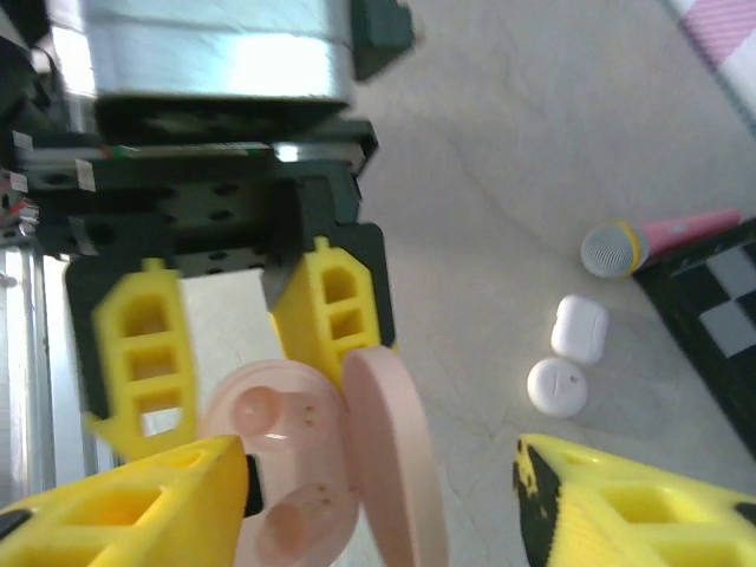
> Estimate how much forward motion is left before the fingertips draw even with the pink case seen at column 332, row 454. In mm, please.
24
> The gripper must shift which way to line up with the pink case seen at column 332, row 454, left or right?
left
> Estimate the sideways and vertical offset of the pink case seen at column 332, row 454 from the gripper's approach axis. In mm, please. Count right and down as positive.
[-12, 24]
